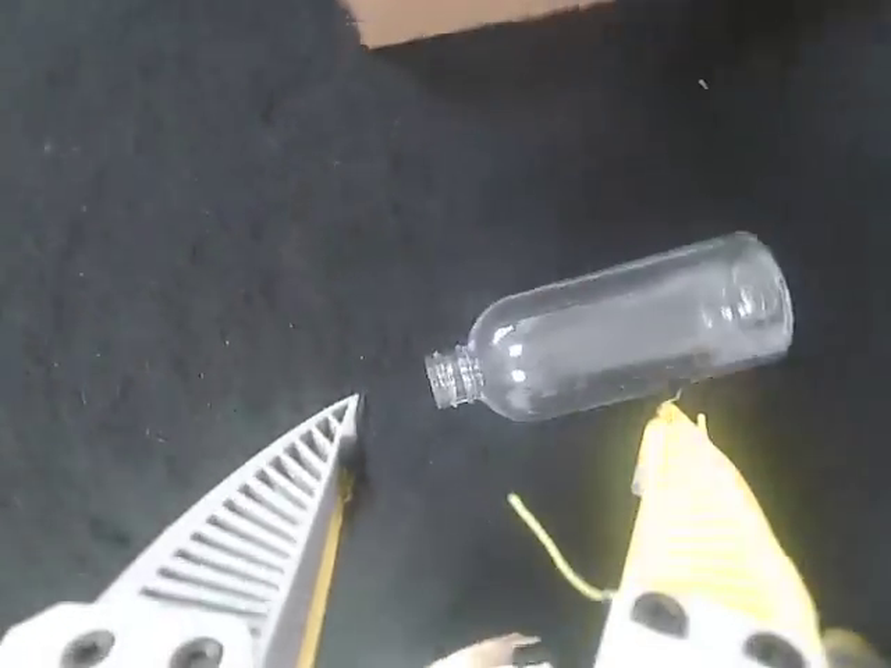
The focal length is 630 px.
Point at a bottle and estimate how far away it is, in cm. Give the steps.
Position in the image: (698, 312)
Edges: (431, 388), (786, 288)
Span in pixels = √((786 − 431)² + (388 − 288)²) = 369 px
Real span ≈ 11.6 cm
Depth = focal length × real span / span in pixels = 630 × 11.6 / 369 = 19.8 cm
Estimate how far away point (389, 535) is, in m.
0.242
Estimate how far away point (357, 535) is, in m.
0.243
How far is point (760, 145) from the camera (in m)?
0.224
